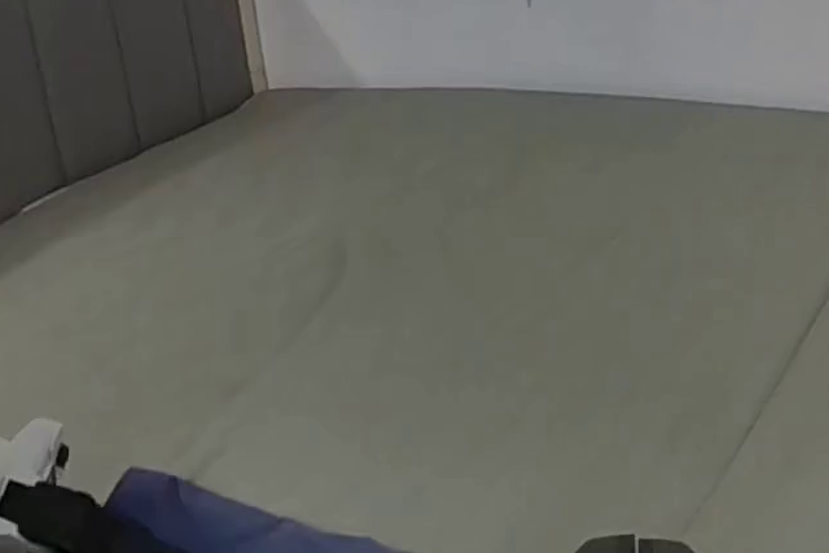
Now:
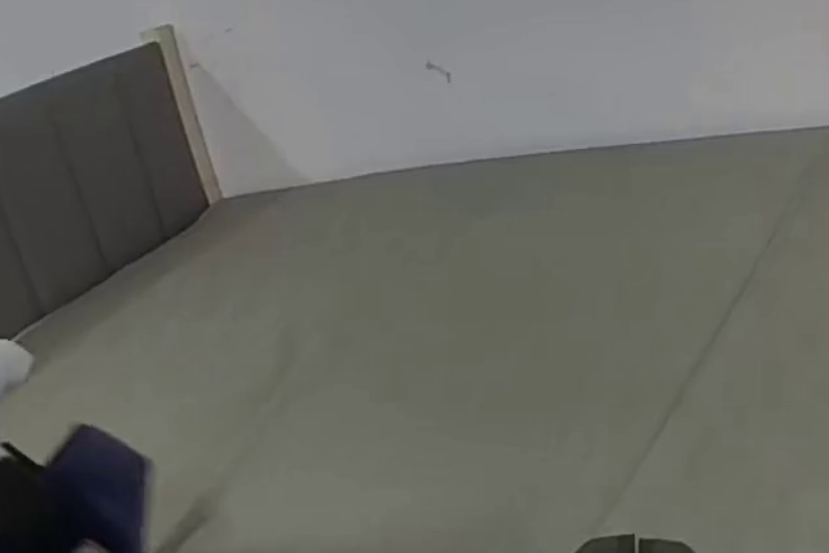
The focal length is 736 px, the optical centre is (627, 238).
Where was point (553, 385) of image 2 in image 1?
[635, 349]
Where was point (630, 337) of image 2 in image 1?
[717, 309]
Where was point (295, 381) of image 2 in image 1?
[343, 300]
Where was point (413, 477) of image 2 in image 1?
[478, 430]
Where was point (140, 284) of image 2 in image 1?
[173, 167]
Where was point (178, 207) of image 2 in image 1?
[221, 91]
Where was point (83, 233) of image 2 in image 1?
[119, 106]
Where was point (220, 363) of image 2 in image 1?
[258, 266]
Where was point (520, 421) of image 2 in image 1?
[599, 384]
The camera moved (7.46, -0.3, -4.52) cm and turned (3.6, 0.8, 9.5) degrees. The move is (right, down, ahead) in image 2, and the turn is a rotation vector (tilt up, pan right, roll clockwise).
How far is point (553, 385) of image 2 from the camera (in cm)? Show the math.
Match in image 1: (635, 349)
Lens distortion: small
Without the rotation = (635, 349) rotated by (-3.6, -0.8, -9.5) degrees = (647, 395)
Parallax in x = 647 - 553 = 94 px
Pixels from centre = 647 - 627 = 20 px
Depth = (focal length · move right - pixels from centre · move ahead) / parallax = (736 · 7.46 - 20 · (-4.52)) / 94 = (5490.56 - (-90.4)) / 94 = 5580.96 / 94 = 59.4 cm
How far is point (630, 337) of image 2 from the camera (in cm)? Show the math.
Match in image 1: (717, 309)
Lens distortion: small
Without the rotation = (717, 309) rotated by (-3.6, -0.8, -9.5) degrees = (722, 341)
Parallax in x = 722 - 630 = 92 px
Pixels from centre = 722 - 627 = 95 px
Depth = (focal length · move right - pixels from centre · move ahead) / parallax = (736 · 7.46 - 95 · (-4.52)) / 92 = (5490.56 - (-429.4)) / 92 = 5919.96 / 92 = 64.3 cm
